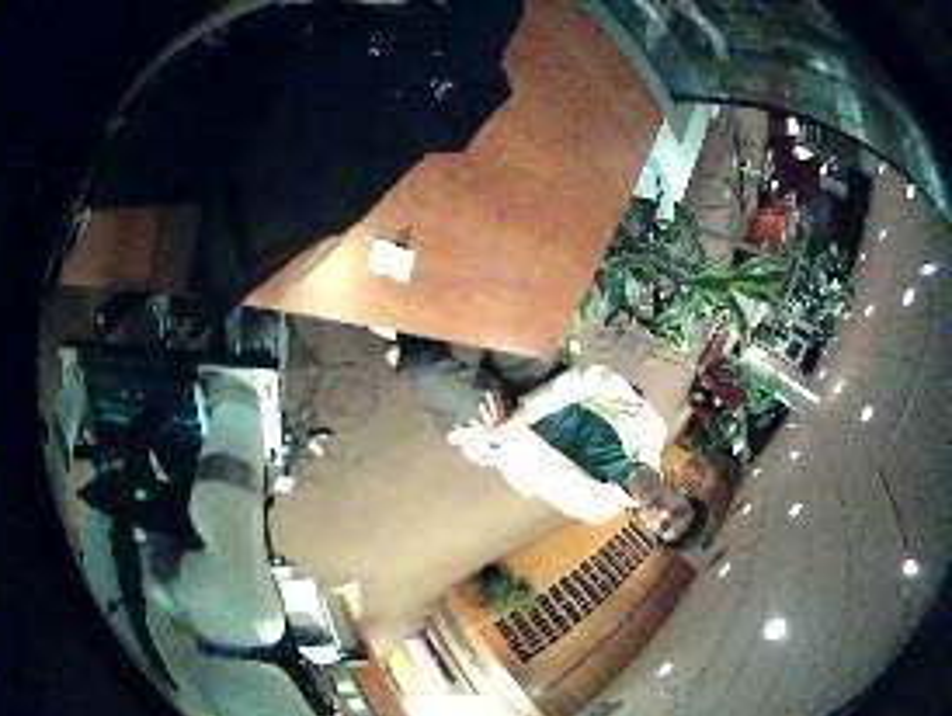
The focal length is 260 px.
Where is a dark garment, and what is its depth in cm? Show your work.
Location: (575, 429)
Opposite edges: (572, 461), (604, 420)
Size in pixels = √((604 - 572)² + (461 - 420)²) = 52 px
Actual size ≈ 17.5 cm
Depth = focal length · actual size / size in pixels = 260 · 17.5 / 52 = 87.5 cm
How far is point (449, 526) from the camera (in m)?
2.231
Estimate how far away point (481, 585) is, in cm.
333.2
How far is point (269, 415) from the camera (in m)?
0.304
